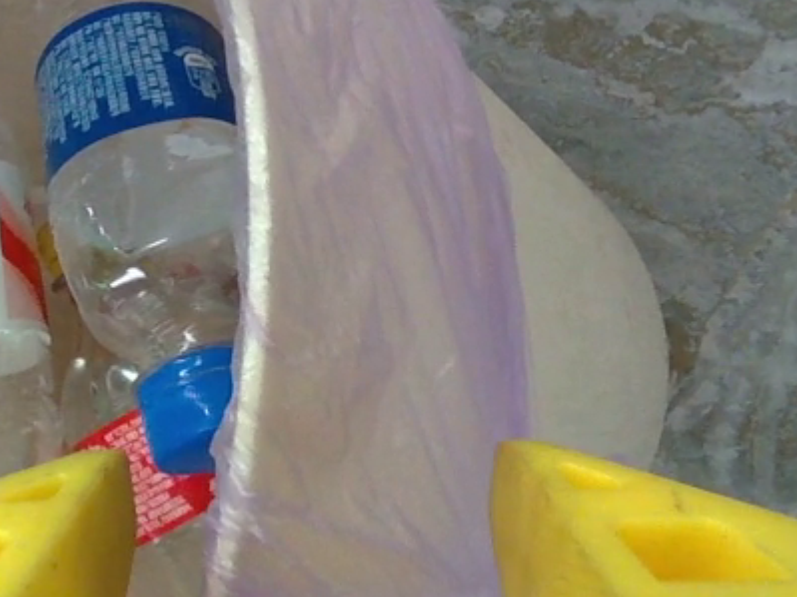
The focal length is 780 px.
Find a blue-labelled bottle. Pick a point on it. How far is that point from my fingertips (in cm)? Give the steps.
Where the fingertips would meet: pixel (313, 481), depth ~ 9.3 cm
Blue-labelled bottle: pixel (130, 80), depth ~ 19.2 cm
Forward = object depth - fingertip depth = 19.2 - 9.3 = 9.9 cm
Right of the fingertips ~ -4.4 cm
Down from the fingertips ~ -6.1 cm
Distance = sqrt(forward**2 + right**2 + down**2) = sqrt(9.9**2 + (-4.4)**2 + (-6.1)**2) = 12.4 cm
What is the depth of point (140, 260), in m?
0.180
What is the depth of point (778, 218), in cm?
31.4
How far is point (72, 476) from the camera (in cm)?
8.1
